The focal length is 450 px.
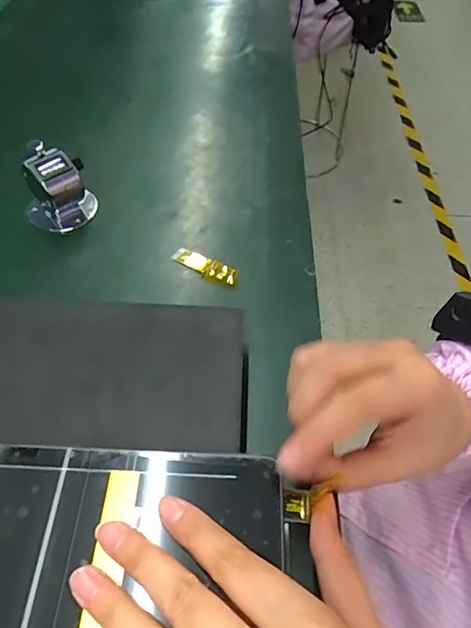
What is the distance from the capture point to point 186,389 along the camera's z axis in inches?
9.93

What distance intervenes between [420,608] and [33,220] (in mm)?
394

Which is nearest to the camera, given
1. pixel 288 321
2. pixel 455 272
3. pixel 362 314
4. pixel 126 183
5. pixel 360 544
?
pixel 288 321

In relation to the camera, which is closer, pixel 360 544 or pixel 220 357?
pixel 220 357

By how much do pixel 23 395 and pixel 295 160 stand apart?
0.328m

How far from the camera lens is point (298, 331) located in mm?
308

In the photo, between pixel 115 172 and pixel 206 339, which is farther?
pixel 115 172

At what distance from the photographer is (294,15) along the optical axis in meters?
1.057

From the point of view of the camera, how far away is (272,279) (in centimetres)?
34.5

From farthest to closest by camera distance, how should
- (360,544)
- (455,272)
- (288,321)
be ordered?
(455,272) → (360,544) → (288,321)

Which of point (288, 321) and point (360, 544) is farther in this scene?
point (360, 544)

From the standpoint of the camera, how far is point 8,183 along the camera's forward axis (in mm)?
419

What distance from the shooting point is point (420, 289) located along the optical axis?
1.301 metres

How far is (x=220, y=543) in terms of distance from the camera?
0.183 meters

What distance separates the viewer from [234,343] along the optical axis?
273 mm

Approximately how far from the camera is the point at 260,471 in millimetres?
221

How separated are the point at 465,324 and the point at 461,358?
0.068 ft

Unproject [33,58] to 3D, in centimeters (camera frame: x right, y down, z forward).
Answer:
(-24.4, -30.9, 54.0)

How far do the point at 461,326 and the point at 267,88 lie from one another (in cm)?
37.0

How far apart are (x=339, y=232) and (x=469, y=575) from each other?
1.172 meters

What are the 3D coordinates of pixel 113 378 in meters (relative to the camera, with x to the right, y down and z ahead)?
(-0.068, 0.036, 0.255)

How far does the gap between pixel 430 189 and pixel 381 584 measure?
63.03 inches

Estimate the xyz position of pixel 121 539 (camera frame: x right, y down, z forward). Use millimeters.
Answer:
(-47, 94, 193)
